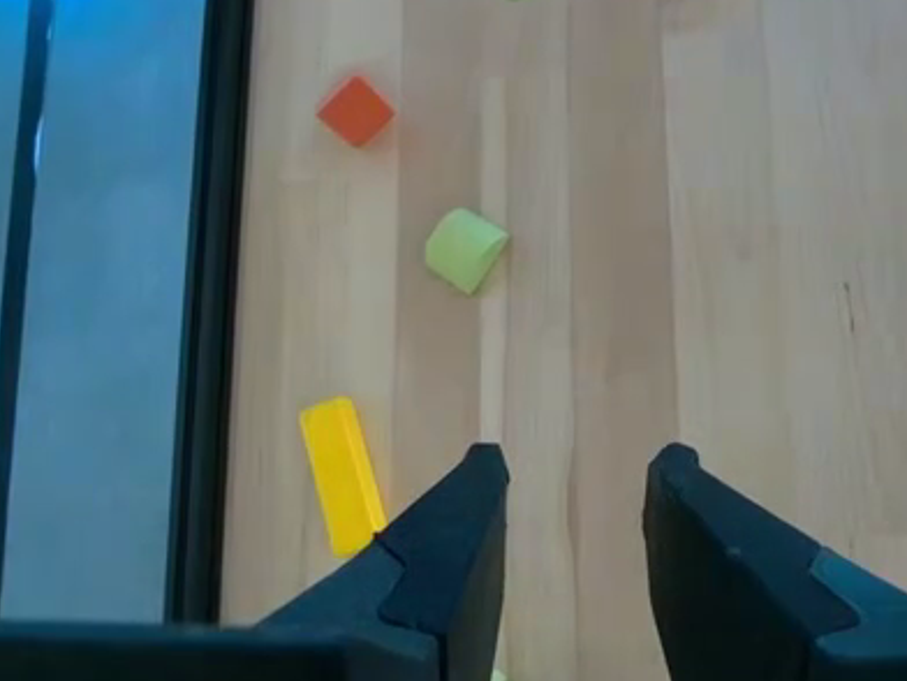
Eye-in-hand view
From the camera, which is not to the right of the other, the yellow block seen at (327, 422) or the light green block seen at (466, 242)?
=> The yellow block.
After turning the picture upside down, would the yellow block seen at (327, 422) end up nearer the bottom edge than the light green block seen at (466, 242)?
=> No.
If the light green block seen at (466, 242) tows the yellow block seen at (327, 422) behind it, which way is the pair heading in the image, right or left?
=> Right.
